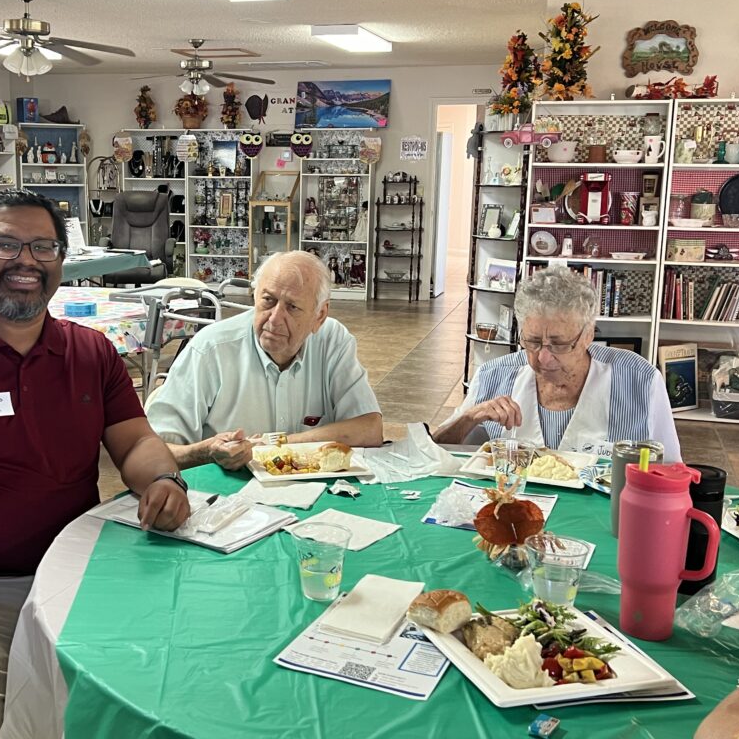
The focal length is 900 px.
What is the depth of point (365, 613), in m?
1.397
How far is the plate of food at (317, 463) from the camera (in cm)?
211.1
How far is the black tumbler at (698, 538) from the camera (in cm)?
148.2
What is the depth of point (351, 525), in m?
1.777
